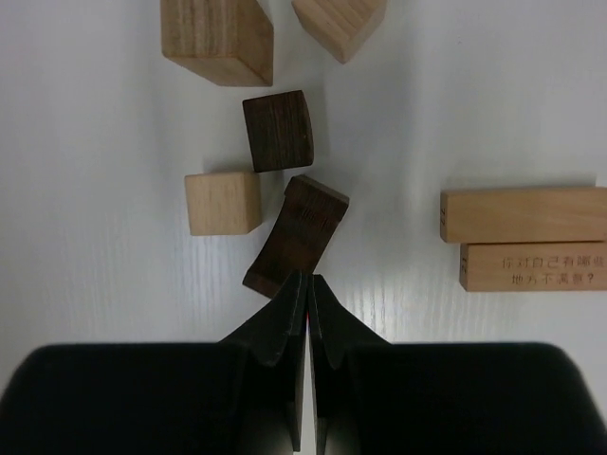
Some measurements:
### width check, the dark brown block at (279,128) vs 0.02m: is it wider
yes

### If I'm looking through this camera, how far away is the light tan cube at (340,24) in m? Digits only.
0.156

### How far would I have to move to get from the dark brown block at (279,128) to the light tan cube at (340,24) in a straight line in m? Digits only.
0.052

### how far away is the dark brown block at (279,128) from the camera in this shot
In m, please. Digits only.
0.179

